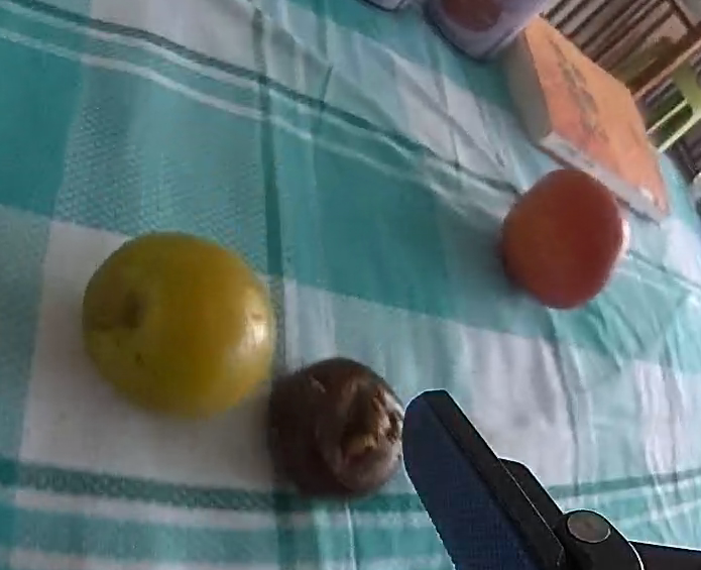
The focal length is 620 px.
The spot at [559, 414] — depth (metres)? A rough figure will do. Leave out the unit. 0.30
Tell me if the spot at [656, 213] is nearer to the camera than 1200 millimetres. Yep.
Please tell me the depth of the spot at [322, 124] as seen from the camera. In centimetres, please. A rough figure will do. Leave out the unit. 27
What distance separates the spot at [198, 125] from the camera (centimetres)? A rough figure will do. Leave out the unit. 22
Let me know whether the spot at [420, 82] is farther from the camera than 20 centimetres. Yep.
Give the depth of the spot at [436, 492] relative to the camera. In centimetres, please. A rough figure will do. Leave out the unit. 10
